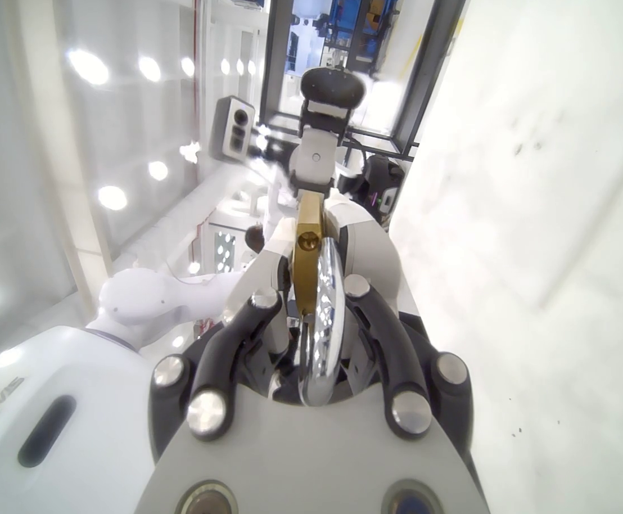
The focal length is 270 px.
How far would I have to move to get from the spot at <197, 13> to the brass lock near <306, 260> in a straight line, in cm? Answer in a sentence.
The real-world distance between the spot at <197, 13> and the brass lock near <306, 260> is approximately 582.2 cm.
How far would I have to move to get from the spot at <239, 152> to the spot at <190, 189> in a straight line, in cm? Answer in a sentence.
The real-world distance between the spot at <239, 152> and the spot at <190, 189> is approximately 574.7 cm.
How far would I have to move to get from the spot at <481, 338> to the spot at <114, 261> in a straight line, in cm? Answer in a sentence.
The real-world distance between the spot at <481, 338> and the spot at <114, 261> is approximately 478.4 cm.
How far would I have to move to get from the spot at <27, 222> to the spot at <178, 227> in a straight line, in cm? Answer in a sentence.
The real-world distance between the spot at <27, 222> and the spot at <178, 227> is approximately 213.1 cm.
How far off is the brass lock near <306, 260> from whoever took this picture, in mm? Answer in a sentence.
The brass lock near <306, 260> is at a depth of 100 mm.
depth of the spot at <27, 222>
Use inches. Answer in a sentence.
The distance between the lens and the spot at <27, 222> is 110.5 in.
